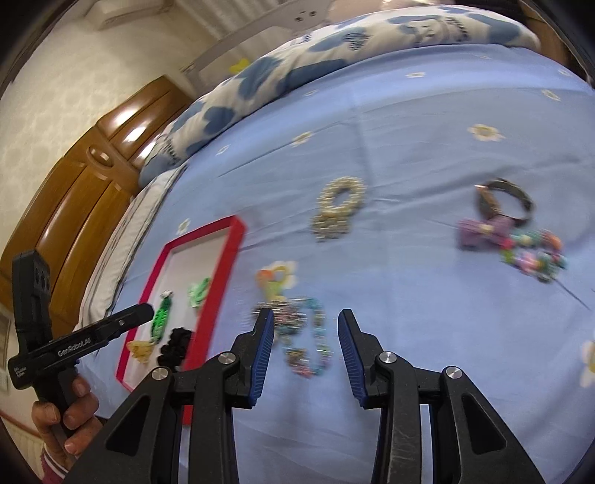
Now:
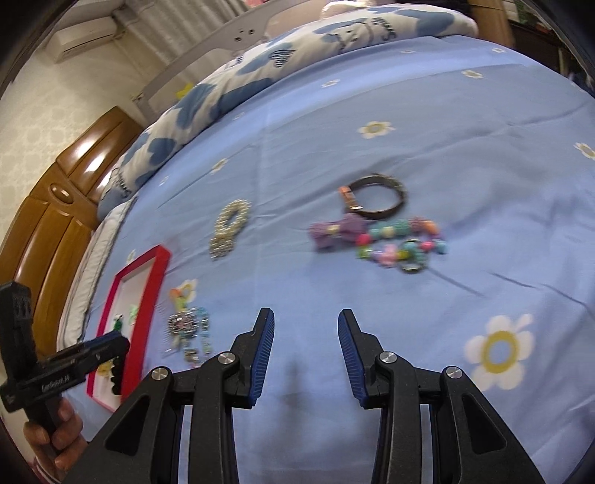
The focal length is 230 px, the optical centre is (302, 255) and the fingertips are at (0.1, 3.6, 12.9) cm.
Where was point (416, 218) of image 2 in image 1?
[545, 231]
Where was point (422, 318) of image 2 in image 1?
[554, 324]
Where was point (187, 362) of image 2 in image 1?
[289, 363]
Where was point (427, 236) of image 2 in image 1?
[552, 250]
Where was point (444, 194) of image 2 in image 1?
[559, 213]
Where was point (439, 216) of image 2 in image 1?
[558, 232]
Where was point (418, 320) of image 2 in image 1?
[551, 326]
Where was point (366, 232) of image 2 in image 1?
[508, 237]
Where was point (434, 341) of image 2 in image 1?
[562, 345]
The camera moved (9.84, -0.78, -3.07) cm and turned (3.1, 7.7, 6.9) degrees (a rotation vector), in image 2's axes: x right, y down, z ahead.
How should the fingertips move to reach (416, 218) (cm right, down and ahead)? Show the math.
Same point in image 1: (545, 231)
Lens distortion: too large to triangulate
Depth by eye ≈ 17.3 cm
Right of the camera ≈ 9.5 cm
Down from the camera ≈ -3.1 cm
Offset = (right, down, depth) - fingertips = (9.5, -3.1, 17.3) - (0.1, 3.6, 12.9) = (9.4, -6.7, 4.4) cm
Is that point where the fingertips would close? no
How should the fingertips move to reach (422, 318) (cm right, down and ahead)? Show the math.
Same point in image 1: (554, 324)
Lens distortion: too large to triangulate
Depth by eye ≈ 13.4 cm
Right of the camera ≈ 8.0 cm
Down from the camera ≈ 4.1 cm
Offset = (right, down, depth) - fingertips = (8.0, 4.1, 13.4) - (0.1, 3.6, 12.9) = (7.9, 0.5, 0.5) cm
Is that point where the fingertips would close? no
